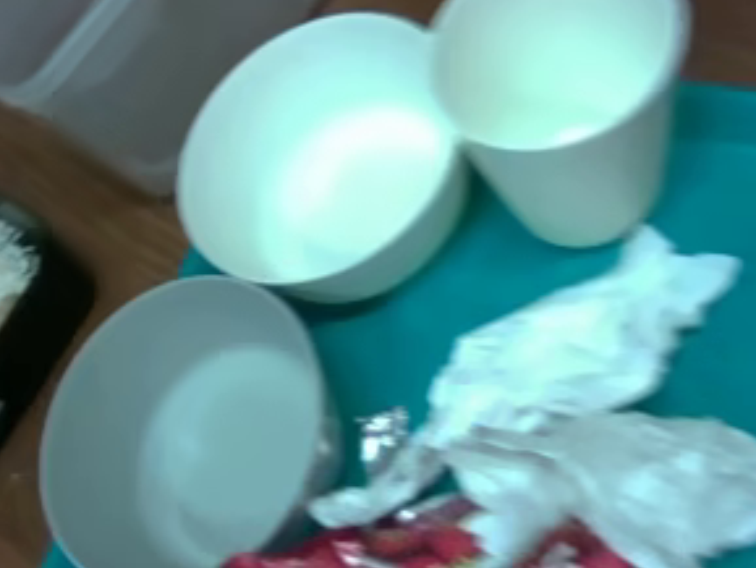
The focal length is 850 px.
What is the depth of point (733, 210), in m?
0.303
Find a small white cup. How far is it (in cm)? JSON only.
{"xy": [563, 19], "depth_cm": 27.0}
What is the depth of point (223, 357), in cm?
35.5
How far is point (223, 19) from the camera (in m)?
0.361
